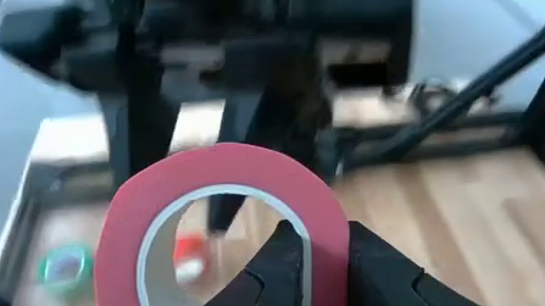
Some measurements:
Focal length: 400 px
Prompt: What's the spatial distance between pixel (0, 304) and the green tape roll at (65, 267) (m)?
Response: 0.073 m

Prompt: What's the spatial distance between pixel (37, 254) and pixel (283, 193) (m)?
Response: 0.512 m

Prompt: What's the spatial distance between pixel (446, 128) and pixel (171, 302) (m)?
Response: 0.618 m

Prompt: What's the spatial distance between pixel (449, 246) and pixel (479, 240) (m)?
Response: 0.043 m

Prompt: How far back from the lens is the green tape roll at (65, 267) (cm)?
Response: 45.9 cm

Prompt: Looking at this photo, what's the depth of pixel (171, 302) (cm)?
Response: 10.1 cm

